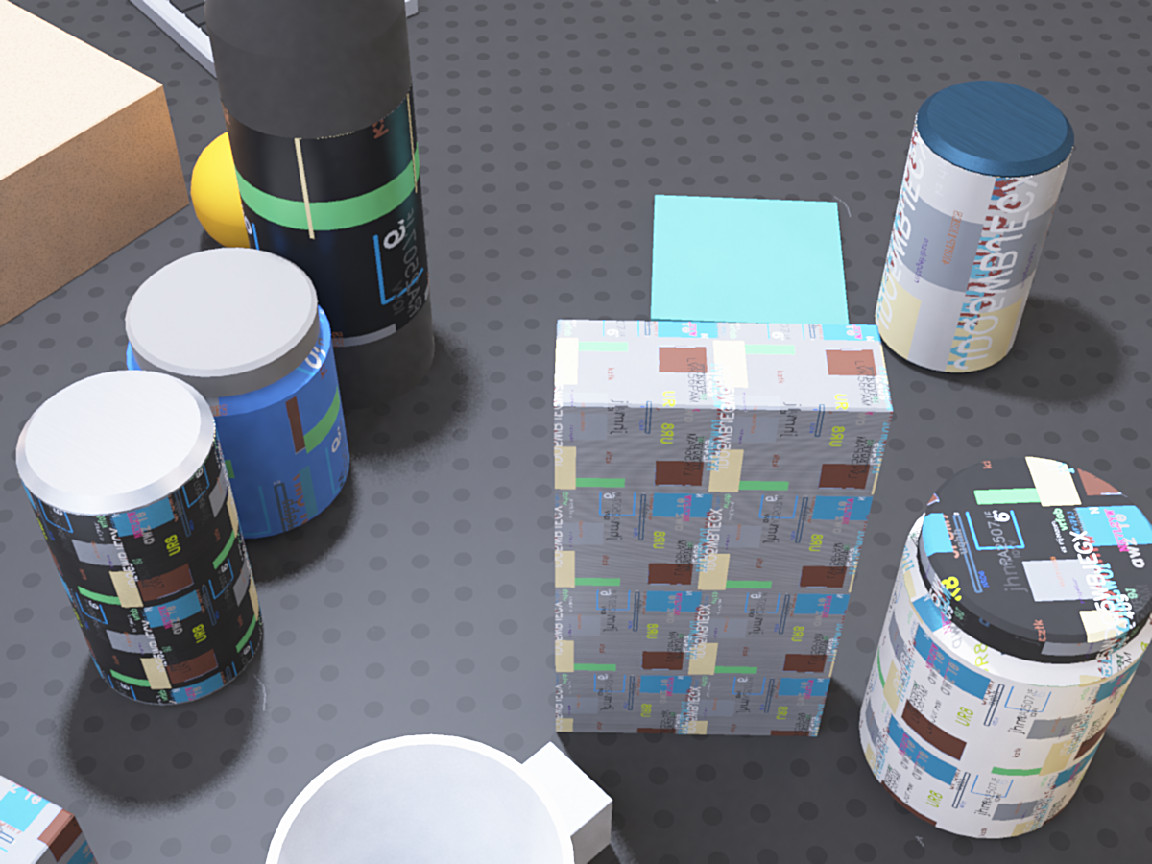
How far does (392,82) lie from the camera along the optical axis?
57.8 cm

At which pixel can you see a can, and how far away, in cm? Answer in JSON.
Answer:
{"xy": [971, 224], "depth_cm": 63.4}

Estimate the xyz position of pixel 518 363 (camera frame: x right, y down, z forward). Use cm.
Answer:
(-2.7, -3.2, 70.6)

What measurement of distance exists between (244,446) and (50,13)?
1.486 ft

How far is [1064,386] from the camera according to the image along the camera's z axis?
69.8cm

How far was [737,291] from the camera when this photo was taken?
28.86 inches

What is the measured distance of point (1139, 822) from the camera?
0.546m

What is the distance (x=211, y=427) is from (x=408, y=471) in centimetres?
15.5

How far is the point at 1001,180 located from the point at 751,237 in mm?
169

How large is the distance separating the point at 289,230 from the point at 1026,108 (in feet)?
1.032

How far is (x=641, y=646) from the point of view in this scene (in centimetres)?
52.8

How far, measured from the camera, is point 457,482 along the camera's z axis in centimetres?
65.5

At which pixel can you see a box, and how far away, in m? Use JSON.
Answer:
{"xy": [708, 519], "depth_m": 0.476}

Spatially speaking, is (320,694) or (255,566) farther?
(255,566)

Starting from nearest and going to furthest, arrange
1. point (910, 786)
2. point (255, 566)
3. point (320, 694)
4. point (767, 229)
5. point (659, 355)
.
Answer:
1. point (659, 355)
2. point (910, 786)
3. point (320, 694)
4. point (255, 566)
5. point (767, 229)

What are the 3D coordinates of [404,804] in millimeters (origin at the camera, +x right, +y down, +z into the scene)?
(-56, 121, 488)

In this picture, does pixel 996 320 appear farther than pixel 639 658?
Yes

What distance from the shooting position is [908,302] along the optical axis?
0.682 metres

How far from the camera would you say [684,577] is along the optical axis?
0.498 m
